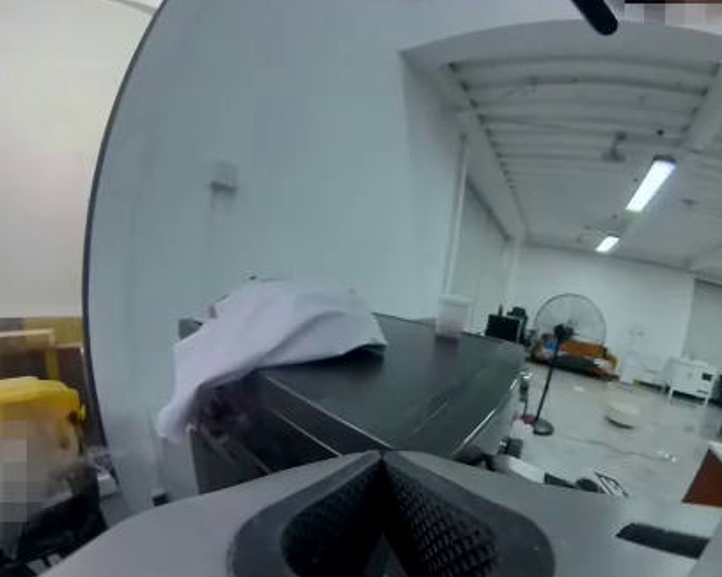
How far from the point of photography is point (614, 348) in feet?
12.996

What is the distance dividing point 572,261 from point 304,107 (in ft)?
19.033

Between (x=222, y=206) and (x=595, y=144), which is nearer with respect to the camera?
(x=222, y=206)

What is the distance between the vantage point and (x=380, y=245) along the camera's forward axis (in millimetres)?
1562

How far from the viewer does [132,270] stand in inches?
26.02

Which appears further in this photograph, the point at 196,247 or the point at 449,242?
the point at 449,242

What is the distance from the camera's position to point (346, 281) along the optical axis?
4.532 feet

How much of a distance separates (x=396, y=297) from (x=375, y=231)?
0.489m

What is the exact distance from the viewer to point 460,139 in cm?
228.9

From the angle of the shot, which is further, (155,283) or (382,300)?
(382,300)

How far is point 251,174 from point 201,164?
0.593 ft

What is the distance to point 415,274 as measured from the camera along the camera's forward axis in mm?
1951

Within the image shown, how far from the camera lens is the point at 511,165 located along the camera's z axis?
298.6cm

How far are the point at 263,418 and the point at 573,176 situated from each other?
395.4cm

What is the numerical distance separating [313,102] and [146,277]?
945mm

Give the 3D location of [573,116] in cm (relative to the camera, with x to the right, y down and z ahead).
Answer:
(178.2, -154.1, 175.1)

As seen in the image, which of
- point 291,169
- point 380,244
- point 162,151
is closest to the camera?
point 162,151

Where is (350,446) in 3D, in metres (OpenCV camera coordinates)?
(-0.009, 0.118, 0.180)

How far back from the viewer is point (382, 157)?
1.459m

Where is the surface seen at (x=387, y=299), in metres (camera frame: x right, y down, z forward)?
(0.169, 0.067, 1.704)

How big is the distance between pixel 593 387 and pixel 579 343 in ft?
3.926

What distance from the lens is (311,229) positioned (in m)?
1.159

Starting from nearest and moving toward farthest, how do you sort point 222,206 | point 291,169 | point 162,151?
point 162,151 → point 222,206 → point 291,169
